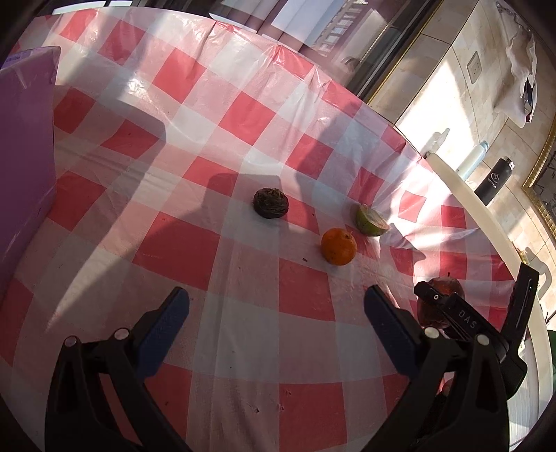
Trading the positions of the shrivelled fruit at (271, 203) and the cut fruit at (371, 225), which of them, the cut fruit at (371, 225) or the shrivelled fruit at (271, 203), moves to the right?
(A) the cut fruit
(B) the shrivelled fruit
(B)
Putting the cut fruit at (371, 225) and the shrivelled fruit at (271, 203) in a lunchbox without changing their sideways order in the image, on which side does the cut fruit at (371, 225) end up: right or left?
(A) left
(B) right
(B)
